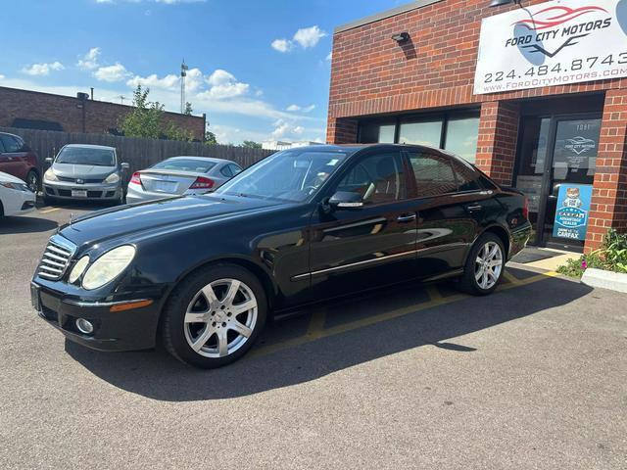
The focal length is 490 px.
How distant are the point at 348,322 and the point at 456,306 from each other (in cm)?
127

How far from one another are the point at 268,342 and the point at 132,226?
1.36m

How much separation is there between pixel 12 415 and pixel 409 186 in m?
3.41

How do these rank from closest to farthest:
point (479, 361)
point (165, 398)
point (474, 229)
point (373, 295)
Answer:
1. point (165, 398)
2. point (479, 361)
3. point (373, 295)
4. point (474, 229)

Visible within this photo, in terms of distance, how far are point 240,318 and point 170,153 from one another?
15.3 m

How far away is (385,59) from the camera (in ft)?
31.9

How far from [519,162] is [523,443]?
693 cm

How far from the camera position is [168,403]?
114 inches

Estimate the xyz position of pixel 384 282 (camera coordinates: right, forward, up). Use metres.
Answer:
(0.62, 4.29, -0.41)

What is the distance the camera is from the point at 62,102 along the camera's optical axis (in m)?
27.5

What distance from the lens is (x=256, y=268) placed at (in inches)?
137

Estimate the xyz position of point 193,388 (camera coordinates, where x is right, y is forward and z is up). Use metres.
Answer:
(-0.75, 3.07, -0.96)

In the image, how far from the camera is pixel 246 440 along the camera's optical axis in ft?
8.30

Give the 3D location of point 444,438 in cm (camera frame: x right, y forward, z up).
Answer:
(69, 260, -107)

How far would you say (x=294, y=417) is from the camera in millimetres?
2768

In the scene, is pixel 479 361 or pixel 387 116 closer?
pixel 479 361

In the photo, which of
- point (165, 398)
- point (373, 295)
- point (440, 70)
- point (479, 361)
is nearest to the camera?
point (165, 398)

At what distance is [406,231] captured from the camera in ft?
14.3

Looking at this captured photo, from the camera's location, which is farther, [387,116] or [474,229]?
[387,116]

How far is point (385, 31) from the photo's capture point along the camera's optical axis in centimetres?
973

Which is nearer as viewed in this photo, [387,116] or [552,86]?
[552,86]

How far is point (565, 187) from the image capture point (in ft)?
25.7

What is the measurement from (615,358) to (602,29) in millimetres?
4961
